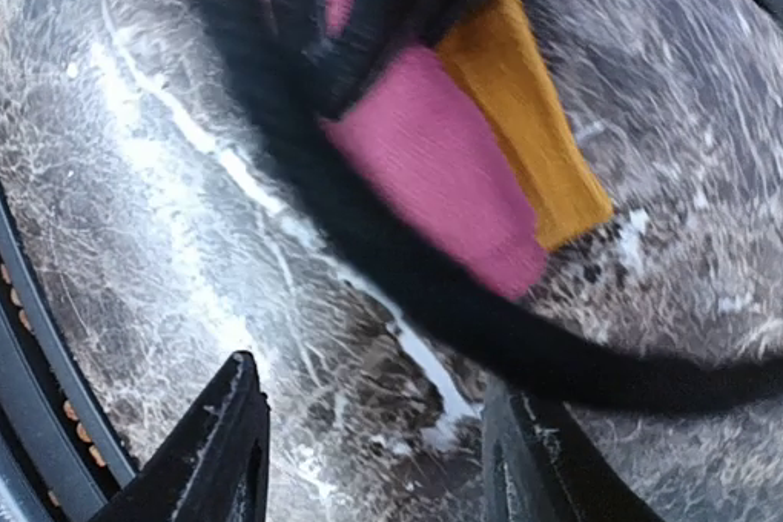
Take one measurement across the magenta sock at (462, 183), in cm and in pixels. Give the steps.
True size ≈ 5.7 cm
Endpoints: (372, 86), (542, 268)
Size in the image = √((542 - 372)² + (268 - 86)²) = 249 px
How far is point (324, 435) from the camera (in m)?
0.143
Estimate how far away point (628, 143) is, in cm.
14.9
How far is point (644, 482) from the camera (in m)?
0.142
